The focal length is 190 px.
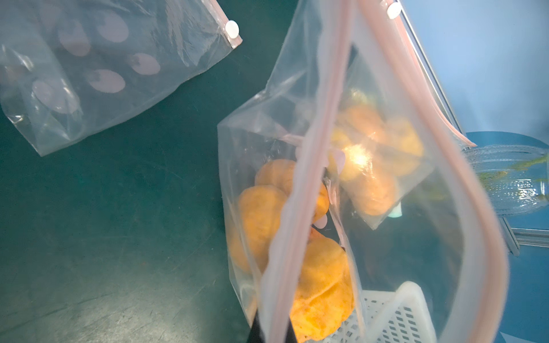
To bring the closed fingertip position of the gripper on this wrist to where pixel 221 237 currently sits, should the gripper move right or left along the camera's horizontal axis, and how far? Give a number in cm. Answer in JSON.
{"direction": "left", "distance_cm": 5.6}

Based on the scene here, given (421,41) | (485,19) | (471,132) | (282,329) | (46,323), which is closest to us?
(282,329)

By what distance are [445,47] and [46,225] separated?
0.53 meters

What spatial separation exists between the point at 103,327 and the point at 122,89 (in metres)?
0.19

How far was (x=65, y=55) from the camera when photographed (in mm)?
153

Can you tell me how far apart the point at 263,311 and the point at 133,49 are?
0.746ft

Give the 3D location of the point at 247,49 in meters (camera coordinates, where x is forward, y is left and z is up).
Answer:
(0.236, 0.029, 0.155)

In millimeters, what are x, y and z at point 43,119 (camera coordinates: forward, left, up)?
(148, 176, 47)

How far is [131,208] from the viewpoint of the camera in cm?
17.5

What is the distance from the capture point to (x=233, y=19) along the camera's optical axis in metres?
0.23

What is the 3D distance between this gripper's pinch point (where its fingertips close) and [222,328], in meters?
0.16

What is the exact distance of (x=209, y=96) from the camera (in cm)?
21.2

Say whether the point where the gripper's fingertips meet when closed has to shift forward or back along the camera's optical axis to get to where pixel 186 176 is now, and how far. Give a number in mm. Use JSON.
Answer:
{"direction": "forward", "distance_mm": 103}

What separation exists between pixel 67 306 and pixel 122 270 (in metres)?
0.04

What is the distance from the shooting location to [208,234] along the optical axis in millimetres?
207

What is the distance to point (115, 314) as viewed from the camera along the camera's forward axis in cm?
16.6

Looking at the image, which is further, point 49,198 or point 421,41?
point 421,41

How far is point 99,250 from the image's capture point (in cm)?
16.3

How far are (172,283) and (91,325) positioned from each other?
0.06 metres

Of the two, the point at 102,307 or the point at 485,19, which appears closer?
the point at 102,307

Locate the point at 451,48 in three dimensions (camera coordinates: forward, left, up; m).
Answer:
(0.301, -0.284, 0.200)

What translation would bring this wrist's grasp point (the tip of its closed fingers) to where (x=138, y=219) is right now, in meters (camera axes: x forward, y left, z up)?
(0.082, 0.122, 0.020)

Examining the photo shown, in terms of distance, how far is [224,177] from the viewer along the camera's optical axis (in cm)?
21.8

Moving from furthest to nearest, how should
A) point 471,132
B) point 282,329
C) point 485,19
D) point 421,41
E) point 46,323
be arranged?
point 471,132
point 421,41
point 485,19
point 46,323
point 282,329

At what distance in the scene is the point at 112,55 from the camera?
168 mm

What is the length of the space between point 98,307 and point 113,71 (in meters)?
0.19

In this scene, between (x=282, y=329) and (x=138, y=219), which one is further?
(x=138, y=219)
